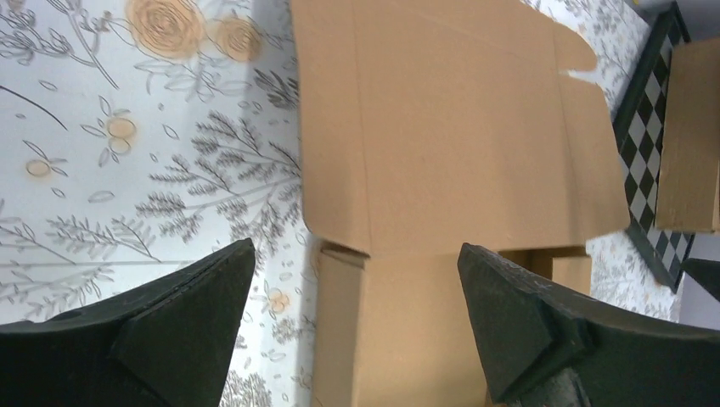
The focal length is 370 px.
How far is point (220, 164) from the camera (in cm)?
22.7
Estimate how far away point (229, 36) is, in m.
0.225
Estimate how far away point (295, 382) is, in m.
0.264
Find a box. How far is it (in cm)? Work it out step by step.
Position in the image: (689, 184)
Edges: (687, 44), (687, 231)
Size in pixels = 231 - 44 = 187 px
Physical size ≈ 25.5 cm
Depth = focal length * physical size / size in pixels = 370 * 25.5 / 187 = 50.5 cm
